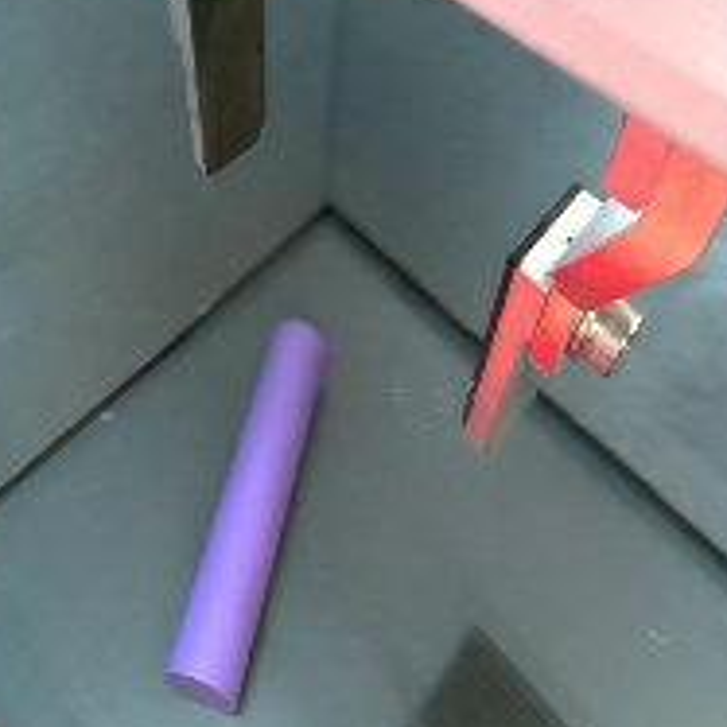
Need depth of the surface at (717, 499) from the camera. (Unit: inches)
The camera is 12.2 in from the surface at (717, 499).
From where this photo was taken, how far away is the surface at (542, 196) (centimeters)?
Approximately 35.1 cm.
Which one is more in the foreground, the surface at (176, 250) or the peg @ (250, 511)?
I'd say the peg @ (250, 511).
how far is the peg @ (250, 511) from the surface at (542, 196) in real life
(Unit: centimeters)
Best guess: 20.8 cm.
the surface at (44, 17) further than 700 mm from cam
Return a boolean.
false
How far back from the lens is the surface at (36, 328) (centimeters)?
That's 30.7 cm.
